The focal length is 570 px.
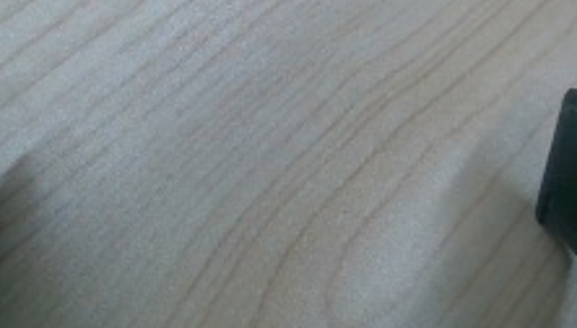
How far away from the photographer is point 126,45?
103 millimetres

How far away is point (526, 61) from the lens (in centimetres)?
11.3

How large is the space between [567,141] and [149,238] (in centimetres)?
6.5

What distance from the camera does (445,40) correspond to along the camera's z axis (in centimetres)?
11.2

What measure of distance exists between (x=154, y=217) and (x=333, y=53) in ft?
0.149

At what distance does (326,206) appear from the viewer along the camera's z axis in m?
0.098

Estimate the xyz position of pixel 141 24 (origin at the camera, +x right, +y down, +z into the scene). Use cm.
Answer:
(-2.8, -2.7, 10.5)

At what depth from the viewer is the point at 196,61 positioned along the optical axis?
0.341 ft

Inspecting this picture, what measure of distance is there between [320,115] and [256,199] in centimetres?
2.0

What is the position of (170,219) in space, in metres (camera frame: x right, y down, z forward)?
(-0.020, 0.009, 0.094)

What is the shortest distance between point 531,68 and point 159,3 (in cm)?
7.3

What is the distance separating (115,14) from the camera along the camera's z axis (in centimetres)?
10.5

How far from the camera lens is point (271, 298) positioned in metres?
0.093

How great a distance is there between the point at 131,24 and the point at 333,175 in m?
0.048

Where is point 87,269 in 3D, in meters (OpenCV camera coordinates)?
(-0.033, 0.017, 0.090)

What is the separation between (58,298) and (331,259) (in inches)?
1.75

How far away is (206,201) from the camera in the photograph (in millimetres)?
96

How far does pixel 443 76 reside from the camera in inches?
4.31
